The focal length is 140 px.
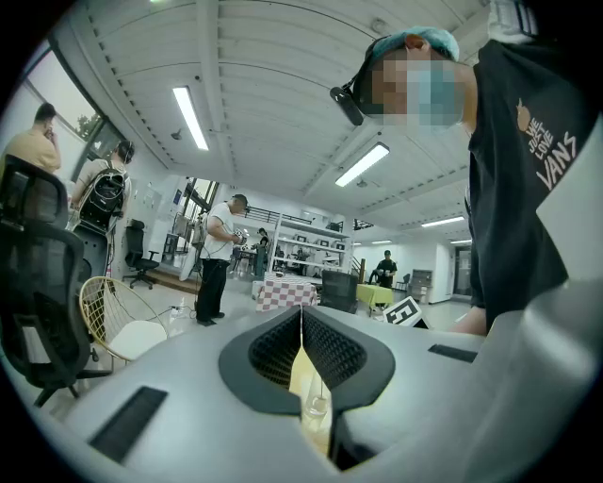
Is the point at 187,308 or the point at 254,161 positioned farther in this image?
the point at 254,161

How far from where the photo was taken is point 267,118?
1.72 m

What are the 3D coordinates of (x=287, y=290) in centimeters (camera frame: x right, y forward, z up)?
(-18.0, 161.1, -60.1)

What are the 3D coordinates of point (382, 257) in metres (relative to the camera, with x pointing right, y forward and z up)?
(3.258, 5.426, -0.748)

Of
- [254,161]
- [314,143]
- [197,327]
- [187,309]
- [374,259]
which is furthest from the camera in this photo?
[374,259]

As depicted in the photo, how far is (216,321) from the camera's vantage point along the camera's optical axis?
5.260 feet

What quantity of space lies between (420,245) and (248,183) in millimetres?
6521

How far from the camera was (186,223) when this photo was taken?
4.51 m

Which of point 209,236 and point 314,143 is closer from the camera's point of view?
point 209,236

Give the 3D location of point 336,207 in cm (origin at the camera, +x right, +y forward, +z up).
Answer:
(104.5, 430.2, 99.4)

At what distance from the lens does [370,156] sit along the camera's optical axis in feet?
5.66

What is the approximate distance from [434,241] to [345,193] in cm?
415.2

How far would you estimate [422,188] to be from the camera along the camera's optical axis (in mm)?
2495

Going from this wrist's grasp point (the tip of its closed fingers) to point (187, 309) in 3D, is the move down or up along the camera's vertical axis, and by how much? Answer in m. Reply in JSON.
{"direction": "down", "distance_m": 1.017}

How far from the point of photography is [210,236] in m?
1.49

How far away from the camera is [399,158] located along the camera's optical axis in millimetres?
2000

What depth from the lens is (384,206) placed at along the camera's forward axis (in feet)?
11.82

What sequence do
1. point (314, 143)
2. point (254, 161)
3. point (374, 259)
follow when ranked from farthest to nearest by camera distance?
point (374, 259) → point (254, 161) → point (314, 143)

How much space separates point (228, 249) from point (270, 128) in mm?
1969

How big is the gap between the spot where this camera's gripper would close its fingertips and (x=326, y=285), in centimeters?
198.5

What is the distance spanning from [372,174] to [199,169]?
4.29 meters

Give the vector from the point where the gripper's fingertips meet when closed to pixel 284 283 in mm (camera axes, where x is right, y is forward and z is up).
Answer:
(-230, 1490, -463)

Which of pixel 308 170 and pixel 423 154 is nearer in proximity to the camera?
pixel 423 154

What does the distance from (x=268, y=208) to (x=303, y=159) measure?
3.26m

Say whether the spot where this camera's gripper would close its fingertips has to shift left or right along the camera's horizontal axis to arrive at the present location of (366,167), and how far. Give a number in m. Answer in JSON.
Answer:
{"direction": "right", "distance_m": 0.971}

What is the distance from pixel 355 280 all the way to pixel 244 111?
296.0cm

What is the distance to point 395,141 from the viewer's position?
1.69 m
